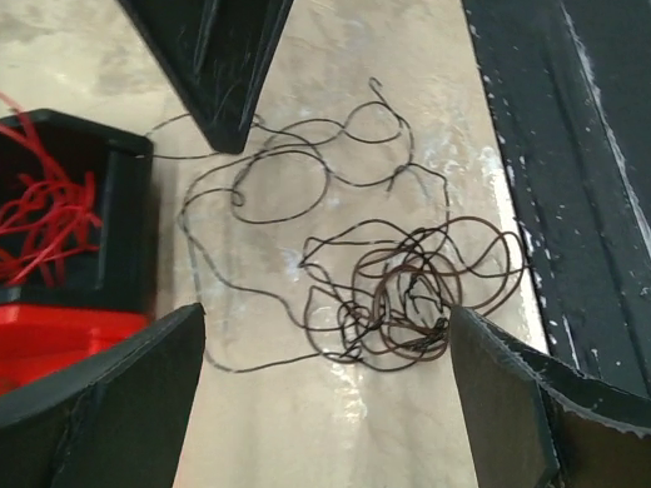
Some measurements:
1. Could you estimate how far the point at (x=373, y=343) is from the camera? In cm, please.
approx. 28.2 cm
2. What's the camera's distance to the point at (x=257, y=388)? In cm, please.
approx. 29.0 cm
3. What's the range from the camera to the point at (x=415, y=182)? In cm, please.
approx. 30.8 cm
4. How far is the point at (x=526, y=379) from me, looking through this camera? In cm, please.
approx. 8.8 cm
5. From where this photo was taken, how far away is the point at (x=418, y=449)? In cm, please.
approx. 25.7 cm
